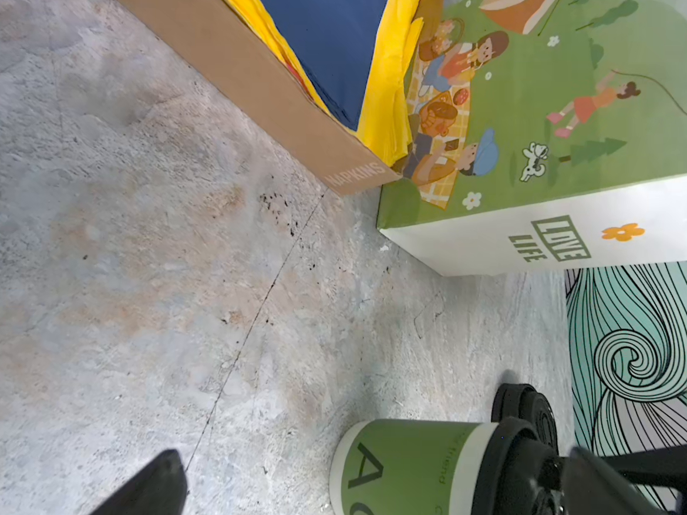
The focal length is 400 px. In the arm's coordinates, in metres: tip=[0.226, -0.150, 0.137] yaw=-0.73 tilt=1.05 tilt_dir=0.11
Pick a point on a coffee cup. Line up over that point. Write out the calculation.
Coffee cup: at (400, 492)
Going straight down, the gripper lands at: (145, 410)
Gap right in the image ~ 0.114 m
Gap up in the image ~ -0.047 m
Image right, in the arm's axes = (cos(yaw), sin(yaw)) = (cos(-0.73), sin(-0.73)) = (0.745, -0.667)
Image up, in the arm's axes = (-sin(yaw), cos(yaw)) = (0.667, 0.745)
Move = gap right * image right + gap up * image up = 0.114 * (0.745, -0.667) + (-0.047) * (0.667, 0.745) = (0.054, -0.111) m
New position = tip + move = (0.226, -0.150) + (0.054, -0.111) = (0.280, -0.261) m
Distance to move = sqrt(0.054**2 + (-0.111)**2) = 0.123 m
Lined up already (within 0.02 m)? 0.123 >= 0.02, so no
